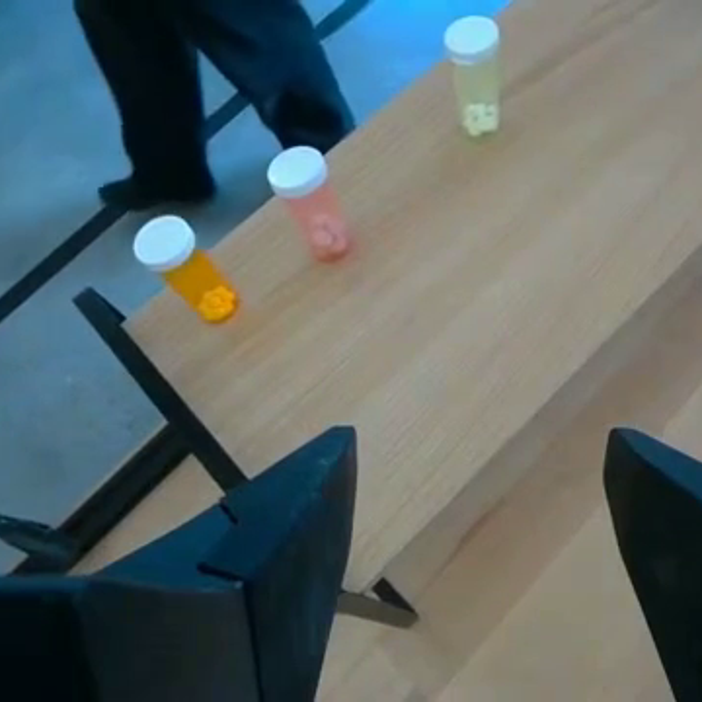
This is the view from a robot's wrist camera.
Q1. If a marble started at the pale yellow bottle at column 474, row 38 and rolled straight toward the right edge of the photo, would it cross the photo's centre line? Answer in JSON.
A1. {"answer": "no"}

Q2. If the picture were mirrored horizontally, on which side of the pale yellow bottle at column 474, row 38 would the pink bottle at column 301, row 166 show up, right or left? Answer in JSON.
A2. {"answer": "right"}

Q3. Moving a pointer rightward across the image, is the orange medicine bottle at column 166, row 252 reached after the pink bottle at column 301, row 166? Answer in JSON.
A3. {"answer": "no"}

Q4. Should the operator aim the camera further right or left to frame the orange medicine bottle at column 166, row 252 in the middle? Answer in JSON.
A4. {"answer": "left"}

